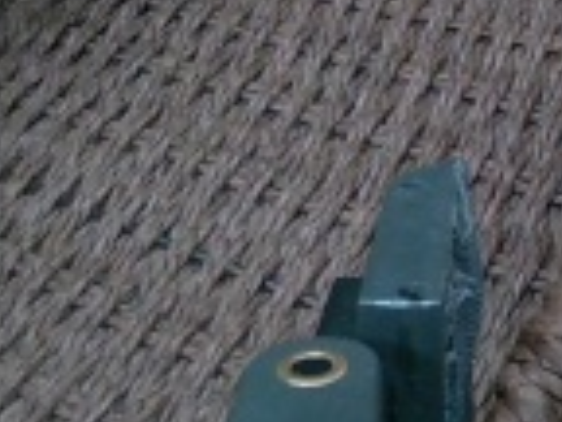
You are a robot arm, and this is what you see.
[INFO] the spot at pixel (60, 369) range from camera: 22.1 cm
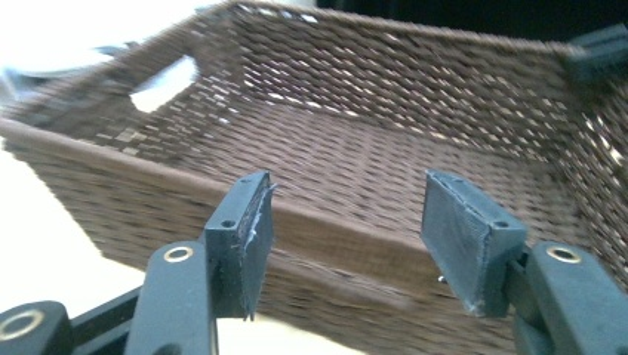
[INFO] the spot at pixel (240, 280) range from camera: 7.3 cm
